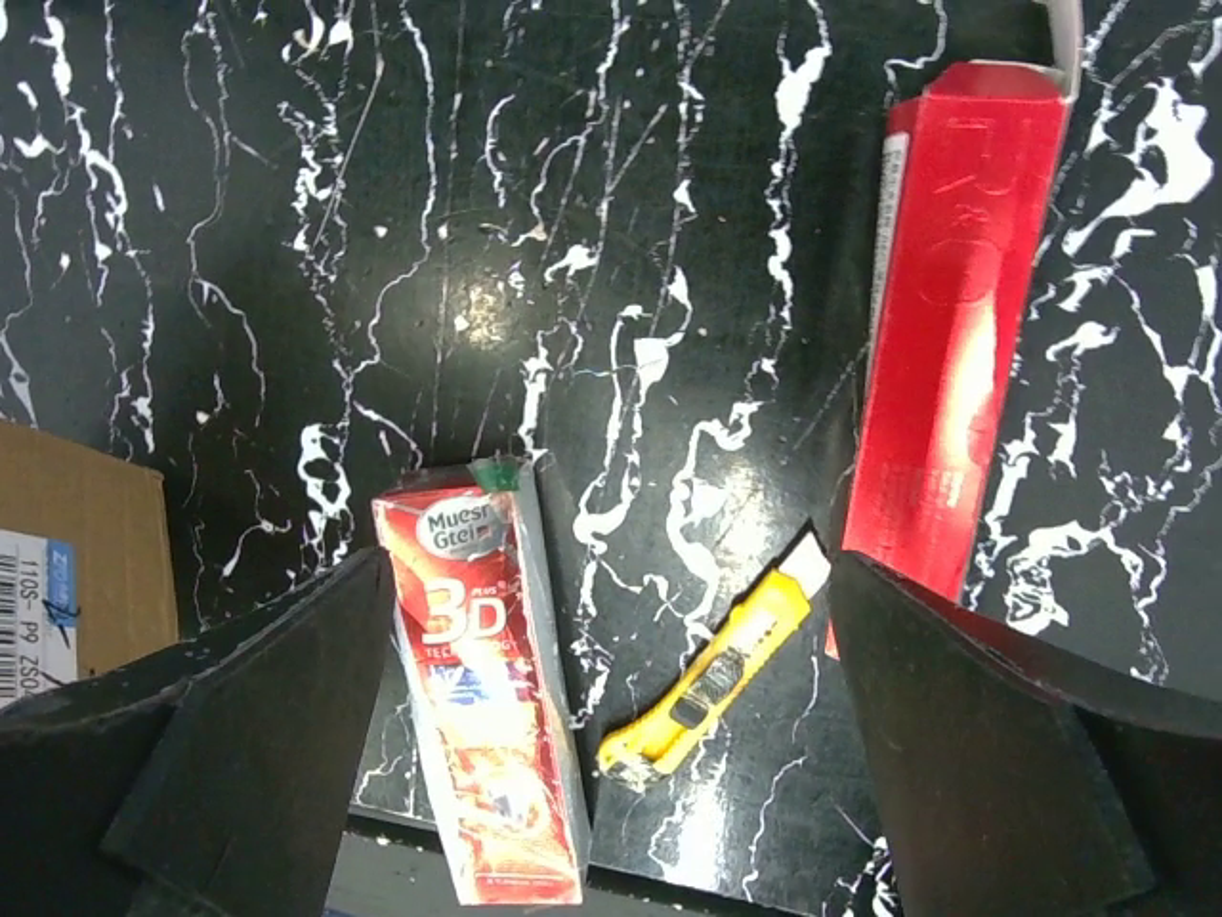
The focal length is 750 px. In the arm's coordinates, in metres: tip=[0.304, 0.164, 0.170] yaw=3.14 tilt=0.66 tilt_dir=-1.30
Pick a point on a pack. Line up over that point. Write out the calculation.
Pack: at (487, 690)
Going straight down, the gripper lands at: (694, 421)
Gap right in the image ~ -0.080 m
Gap up in the image ~ -0.108 m
Image right, in the arm's axes = (cos(yaw), sin(yaw)) = (cos(3.14), sin(3.14)) = (-1.000, 0.002)
Image up, in the arm's axes = (-sin(yaw), cos(yaw)) = (-0.002, -1.000)
Move = gap right * image right + gap up * image up = -0.080 * (-1.000, 0.002) + (-0.108) * (-0.002, -1.000) = (0.080, 0.108) m
Target = tip + move = (0.304, 0.164) + (0.080, 0.108) = (0.384, 0.272) m
Length of the move = sqrt(0.080**2 + 0.108**2) = 0.134 m
Lined up already (within 0.02 m)? 0.134 >= 0.02, so no
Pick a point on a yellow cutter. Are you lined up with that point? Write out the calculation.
Yellow cutter: at (726, 677)
Going straight down, the gripper lands at: (694, 421)
Gap right in the image ~ 0.015 m
Gap up in the image ~ -0.108 m
Image right, in the arm's axes = (cos(yaw), sin(yaw)) = (cos(3.14), sin(3.14)) = (-1.000, 0.002)
Image up, in the arm's axes = (-sin(yaw), cos(yaw)) = (-0.002, -1.000)
Move = gap right * image right + gap up * image up = 0.015 * (-1.000, 0.002) + (-0.108) * (-0.002, -1.000) = (-0.015, 0.108) m
Target = tip + move = (0.304, 0.164) + (-0.015, 0.108) = (0.289, 0.272) m
Length of the move = sqrt((-0.015)**2 + 0.108**2) = 0.109 m
Lined up (within 0.02 m)? 0.109 >= 0.02, so no
